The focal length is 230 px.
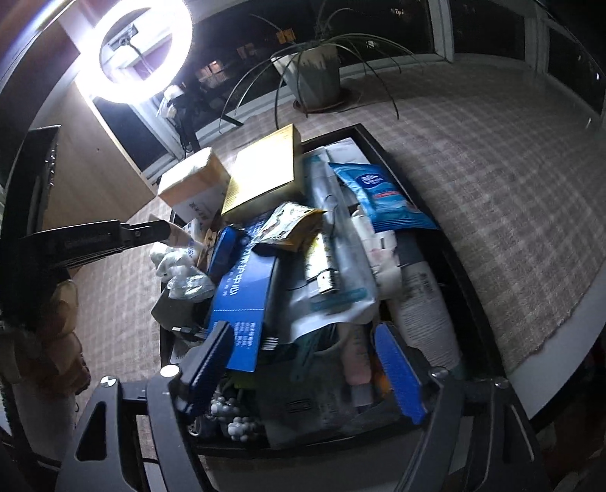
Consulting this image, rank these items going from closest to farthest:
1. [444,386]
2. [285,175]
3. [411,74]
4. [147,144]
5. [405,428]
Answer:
[444,386]
[405,428]
[285,175]
[411,74]
[147,144]

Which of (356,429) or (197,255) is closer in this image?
(356,429)

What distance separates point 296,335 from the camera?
0.149 metres

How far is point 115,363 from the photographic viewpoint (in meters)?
0.296

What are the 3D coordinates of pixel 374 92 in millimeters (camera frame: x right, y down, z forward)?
(152, -365, 392)

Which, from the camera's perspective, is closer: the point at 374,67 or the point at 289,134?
the point at 289,134

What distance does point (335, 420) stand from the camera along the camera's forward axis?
5.38 inches

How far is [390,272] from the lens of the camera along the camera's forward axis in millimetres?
155

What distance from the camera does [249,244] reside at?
0.670 feet

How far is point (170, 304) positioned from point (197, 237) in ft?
0.257

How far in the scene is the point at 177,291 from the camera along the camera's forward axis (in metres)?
0.194

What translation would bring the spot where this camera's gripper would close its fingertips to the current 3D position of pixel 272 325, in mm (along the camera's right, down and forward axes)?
(-23, 8, 27)

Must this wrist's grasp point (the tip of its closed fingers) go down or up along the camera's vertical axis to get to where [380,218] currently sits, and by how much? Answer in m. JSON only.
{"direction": "up", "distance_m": 0.069}

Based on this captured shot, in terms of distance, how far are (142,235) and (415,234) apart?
9.11 inches

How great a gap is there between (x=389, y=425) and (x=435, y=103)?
0.512 metres

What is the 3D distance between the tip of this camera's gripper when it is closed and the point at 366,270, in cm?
6.3

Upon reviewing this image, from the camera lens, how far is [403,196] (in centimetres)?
19.8

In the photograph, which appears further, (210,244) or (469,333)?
(210,244)

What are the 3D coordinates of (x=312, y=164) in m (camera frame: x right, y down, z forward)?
(0.010, -0.110, 0.249)

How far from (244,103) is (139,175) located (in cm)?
32.1

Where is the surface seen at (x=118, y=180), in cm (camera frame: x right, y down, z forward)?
(-45.4, -19.7, 41.0)

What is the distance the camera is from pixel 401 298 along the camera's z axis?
154 millimetres

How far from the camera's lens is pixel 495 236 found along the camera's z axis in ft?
0.646

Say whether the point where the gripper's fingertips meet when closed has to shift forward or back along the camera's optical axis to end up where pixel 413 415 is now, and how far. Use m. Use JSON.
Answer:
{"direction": "back", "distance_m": 0.070}

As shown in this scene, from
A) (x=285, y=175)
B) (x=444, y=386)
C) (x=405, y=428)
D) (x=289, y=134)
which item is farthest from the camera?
(x=289, y=134)

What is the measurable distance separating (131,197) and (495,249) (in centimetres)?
71.2

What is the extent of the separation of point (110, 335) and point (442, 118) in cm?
75.5
